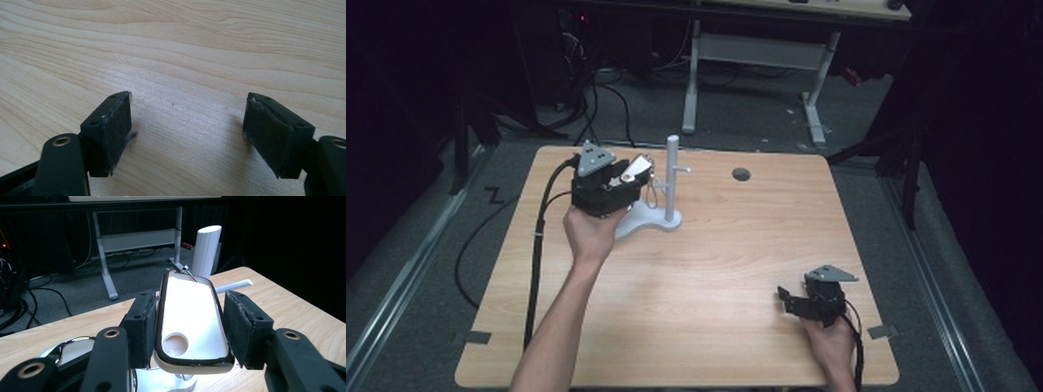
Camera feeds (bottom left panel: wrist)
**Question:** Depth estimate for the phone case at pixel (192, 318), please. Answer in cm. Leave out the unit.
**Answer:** 9

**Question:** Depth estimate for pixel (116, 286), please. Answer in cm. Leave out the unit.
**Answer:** 158

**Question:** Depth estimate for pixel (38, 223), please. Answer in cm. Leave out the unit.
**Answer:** 124

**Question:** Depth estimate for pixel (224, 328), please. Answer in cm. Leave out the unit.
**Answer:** 9

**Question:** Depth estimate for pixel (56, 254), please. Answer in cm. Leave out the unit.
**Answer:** 137

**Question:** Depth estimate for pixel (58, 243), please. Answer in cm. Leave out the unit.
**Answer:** 130

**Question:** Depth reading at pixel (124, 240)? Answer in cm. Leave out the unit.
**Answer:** 156

